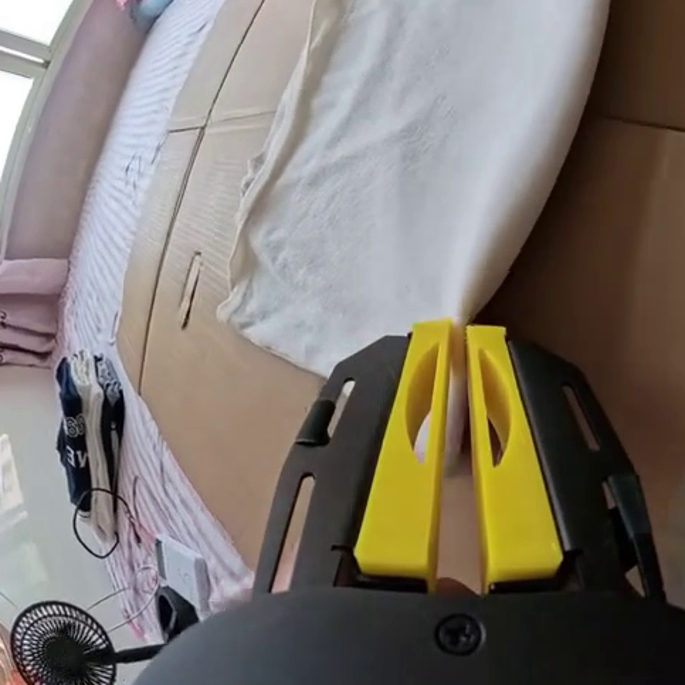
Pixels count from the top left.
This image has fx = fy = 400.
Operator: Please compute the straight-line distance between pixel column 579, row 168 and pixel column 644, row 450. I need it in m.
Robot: 0.238 metres
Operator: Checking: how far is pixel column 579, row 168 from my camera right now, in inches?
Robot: 10.7 inches
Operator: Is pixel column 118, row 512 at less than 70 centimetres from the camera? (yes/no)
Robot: no
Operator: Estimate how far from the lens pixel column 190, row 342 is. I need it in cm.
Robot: 81.7 centimetres
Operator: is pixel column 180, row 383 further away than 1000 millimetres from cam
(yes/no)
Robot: no
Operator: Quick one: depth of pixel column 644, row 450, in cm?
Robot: 22.7 centimetres
